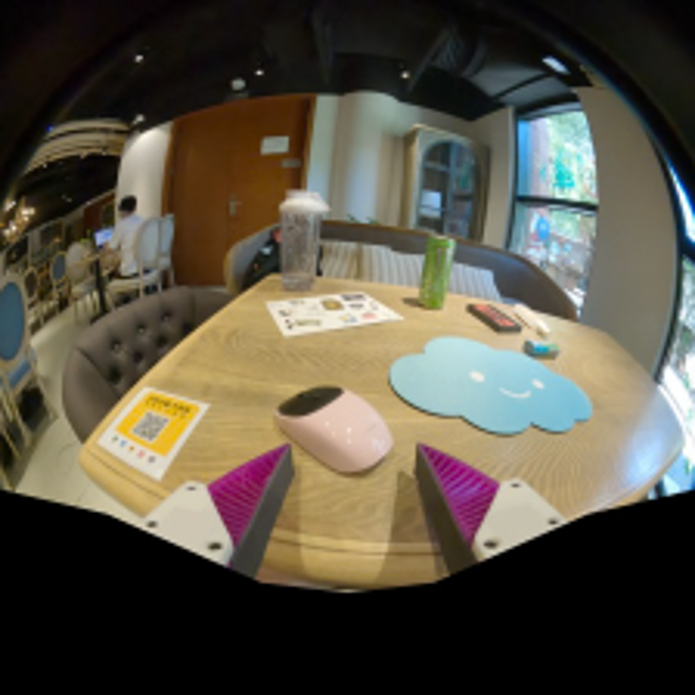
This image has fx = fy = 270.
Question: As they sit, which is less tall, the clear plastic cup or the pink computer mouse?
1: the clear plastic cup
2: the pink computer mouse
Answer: 2: the pink computer mouse

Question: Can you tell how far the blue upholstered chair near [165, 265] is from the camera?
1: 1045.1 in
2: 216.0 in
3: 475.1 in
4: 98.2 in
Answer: 4: 98.2 in

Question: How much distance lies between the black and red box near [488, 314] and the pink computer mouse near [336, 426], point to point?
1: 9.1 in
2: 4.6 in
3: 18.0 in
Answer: 3: 18.0 in

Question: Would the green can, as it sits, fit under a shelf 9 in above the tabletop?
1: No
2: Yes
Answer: 2: Yes

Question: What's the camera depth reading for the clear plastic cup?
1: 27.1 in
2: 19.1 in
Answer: 2: 19.1 in

